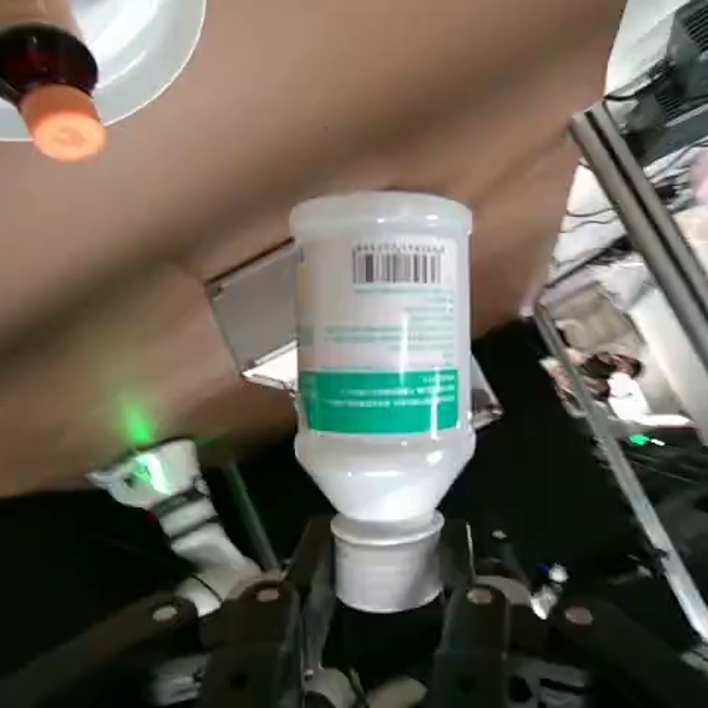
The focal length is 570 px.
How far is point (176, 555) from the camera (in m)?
1.23
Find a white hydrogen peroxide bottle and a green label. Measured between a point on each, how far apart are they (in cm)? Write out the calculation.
White hydrogen peroxide bottle: pixel (384, 441), depth ≈ 12.5 cm
Green label: pixel (345, 401), depth ≈ 12.5 cm
Offset across the image ≈ 1.2 cm
Depth offset = 12.5 - 12.5 = 0.0 cm
Straight-line distance = √(offset across the image² + depth offset²) = √(1.2² + 0.0²) = 1.2 cm
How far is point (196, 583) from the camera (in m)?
1.15
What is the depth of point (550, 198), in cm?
93.4
